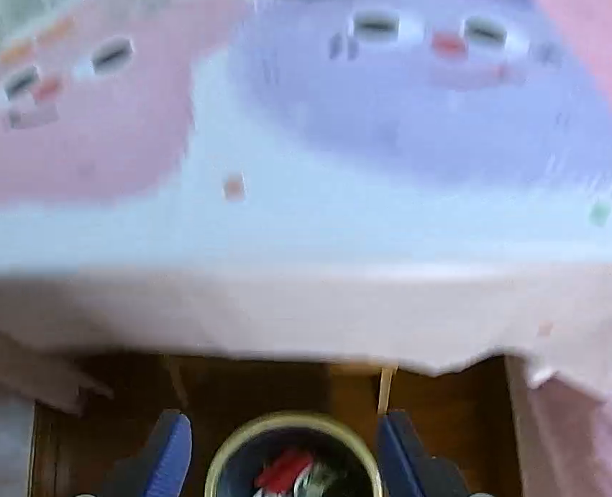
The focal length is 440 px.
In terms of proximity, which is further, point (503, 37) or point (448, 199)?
point (503, 37)

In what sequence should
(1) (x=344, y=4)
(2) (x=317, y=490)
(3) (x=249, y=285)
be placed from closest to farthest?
(3) (x=249, y=285) < (1) (x=344, y=4) < (2) (x=317, y=490)

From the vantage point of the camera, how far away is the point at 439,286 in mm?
234

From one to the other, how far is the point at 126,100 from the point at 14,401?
0.691m

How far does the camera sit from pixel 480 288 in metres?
0.232

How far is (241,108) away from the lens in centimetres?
31.0

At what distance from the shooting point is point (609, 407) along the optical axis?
31.5 centimetres

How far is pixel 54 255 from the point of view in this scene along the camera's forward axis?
259 millimetres

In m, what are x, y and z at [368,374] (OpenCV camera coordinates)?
(0.123, 0.242, 0.828)

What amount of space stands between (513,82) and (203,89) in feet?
0.804

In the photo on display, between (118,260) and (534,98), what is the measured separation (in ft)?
1.054

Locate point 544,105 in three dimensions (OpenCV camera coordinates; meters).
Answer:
(0.183, -0.115, 0.293)

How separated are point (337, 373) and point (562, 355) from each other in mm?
585

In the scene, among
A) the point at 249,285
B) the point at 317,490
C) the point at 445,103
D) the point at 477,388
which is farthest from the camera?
the point at 477,388

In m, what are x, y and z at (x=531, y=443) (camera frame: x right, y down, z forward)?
(0.281, 0.230, 0.453)

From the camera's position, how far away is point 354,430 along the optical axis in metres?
0.775

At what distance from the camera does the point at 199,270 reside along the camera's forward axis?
0.795 feet

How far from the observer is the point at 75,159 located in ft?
1.003

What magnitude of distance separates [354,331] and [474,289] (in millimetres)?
79

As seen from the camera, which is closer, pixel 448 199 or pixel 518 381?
pixel 448 199

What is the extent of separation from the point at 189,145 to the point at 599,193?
28.2cm

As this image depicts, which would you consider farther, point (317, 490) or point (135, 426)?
point (135, 426)

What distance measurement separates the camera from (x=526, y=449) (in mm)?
466
